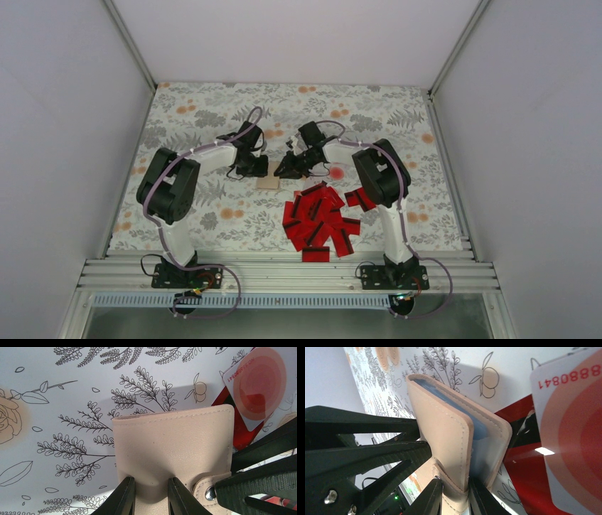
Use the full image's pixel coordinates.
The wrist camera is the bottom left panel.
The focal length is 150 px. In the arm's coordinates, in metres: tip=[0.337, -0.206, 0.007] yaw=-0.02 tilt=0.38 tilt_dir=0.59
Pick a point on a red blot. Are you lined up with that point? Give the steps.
Red blot: pixel (257, 385)
Going straight down, the gripper lands at: (152, 485)
Gap right in the picture ≈ 0.090 m
Gap up in the picture ≈ 0.062 m
Picture right, in the arm's axes = (cos(yaw), sin(yaw)) = (cos(-0.02), sin(-0.02)) = (1.000, -0.020)
Picture up, in the arm's axes = (-sin(yaw), cos(yaw)) = (0.020, 1.000)
Move = gap right · picture right + gap up · picture up = 0.090 · (1.000, -0.020) + 0.062 · (0.020, 1.000) = (0.091, 0.060) m
Goal = tip + move = (0.337, -0.206) + (0.091, 0.060) = (0.428, -0.146) m
Length of the move = √(0.091² + 0.060²) = 0.109 m
Lined up (within 0.02 m)? 0.109 ≥ 0.02, so no
